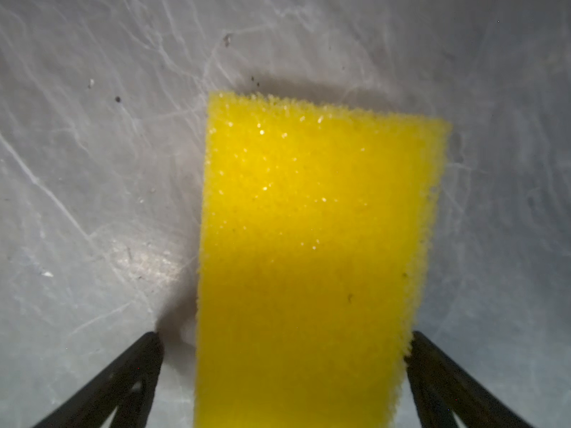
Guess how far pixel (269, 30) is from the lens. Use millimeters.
82 millimeters
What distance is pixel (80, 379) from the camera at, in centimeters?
10.5 centimeters
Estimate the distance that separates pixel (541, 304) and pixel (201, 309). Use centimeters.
14.2 centimeters
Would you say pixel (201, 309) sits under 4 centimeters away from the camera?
nope
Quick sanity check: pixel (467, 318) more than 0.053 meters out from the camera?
yep
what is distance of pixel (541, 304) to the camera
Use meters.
0.102 meters
